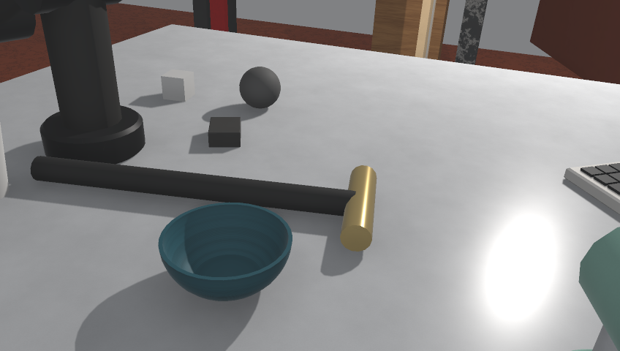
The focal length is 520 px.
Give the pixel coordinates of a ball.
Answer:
[259, 87]

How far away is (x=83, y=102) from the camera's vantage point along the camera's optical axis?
53.3 cm

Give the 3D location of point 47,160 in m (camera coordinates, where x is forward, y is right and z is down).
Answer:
(0.507, -0.257, -0.015)

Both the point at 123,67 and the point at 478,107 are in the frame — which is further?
the point at 123,67

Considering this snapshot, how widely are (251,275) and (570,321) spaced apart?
0.235 meters

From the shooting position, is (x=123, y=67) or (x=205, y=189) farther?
(x=123, y=67)

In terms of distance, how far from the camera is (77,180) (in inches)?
19.81

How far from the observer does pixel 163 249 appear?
1.202 ft

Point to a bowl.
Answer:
[225,249]

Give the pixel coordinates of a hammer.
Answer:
[229, 191]

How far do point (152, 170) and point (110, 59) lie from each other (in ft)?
0.444

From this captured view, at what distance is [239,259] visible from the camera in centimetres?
41.8

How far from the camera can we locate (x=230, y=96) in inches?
29.80

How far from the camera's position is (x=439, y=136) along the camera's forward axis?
0.663 meters

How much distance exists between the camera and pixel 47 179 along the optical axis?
0.509 m

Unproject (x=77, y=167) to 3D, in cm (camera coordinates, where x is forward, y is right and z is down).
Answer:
(50.2, -22.5, -0.8)

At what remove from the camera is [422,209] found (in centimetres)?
50.5

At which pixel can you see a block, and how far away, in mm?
(224, 131), 600 mm

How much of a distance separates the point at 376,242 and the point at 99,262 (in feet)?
0.754

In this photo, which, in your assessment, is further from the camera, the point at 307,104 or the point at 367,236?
the point at 307,104

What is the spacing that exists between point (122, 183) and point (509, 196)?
1.273 ft
